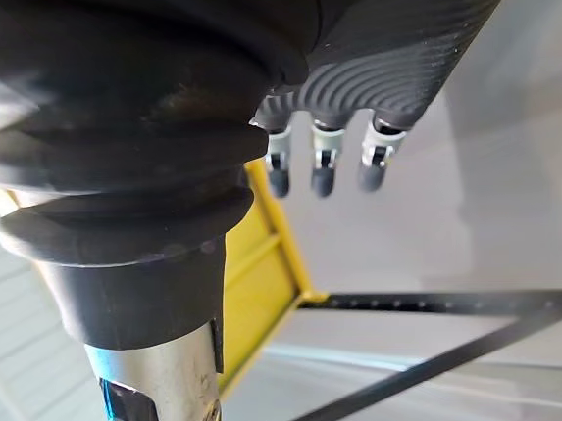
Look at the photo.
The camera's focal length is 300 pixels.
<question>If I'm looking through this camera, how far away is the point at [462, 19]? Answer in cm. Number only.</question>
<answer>6.9</answer>
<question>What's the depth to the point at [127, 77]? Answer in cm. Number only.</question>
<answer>4.4</answer>
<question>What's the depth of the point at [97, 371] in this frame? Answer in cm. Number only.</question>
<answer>7.3</answer>
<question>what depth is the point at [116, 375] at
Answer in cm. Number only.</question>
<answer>7.2</answer>
